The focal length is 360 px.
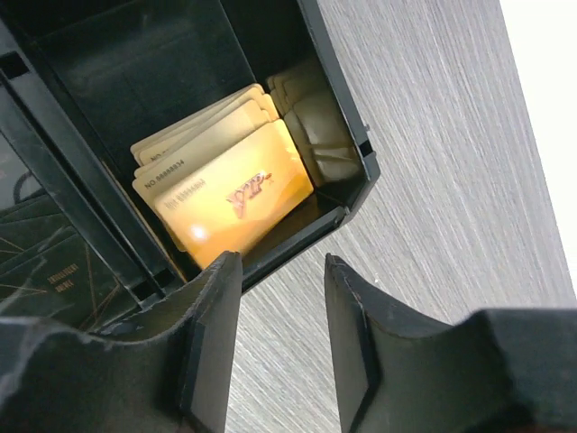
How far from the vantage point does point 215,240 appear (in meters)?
0.213

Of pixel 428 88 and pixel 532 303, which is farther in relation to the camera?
pixel 532 303

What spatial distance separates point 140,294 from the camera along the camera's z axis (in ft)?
0.472

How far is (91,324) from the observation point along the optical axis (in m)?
0.199

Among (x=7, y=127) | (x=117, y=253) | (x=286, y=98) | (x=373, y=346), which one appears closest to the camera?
(x=373, y=346)

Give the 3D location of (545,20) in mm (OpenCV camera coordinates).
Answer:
(229, -177, 313)

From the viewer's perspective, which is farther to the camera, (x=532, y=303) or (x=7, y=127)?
(x=532, y=303)

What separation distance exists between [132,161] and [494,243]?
1.136ft

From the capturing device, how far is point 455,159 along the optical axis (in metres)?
0.316

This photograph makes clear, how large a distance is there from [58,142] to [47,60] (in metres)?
0.090

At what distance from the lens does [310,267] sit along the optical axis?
10.70 inches

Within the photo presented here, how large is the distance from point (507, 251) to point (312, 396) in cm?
25.4

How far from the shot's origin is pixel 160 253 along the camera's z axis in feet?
0.471

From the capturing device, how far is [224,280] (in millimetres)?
111

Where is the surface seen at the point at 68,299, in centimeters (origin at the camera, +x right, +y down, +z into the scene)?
(-12.0, 4.4, 19.1)

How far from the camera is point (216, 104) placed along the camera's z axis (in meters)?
0.209

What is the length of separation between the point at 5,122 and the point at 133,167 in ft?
0.292
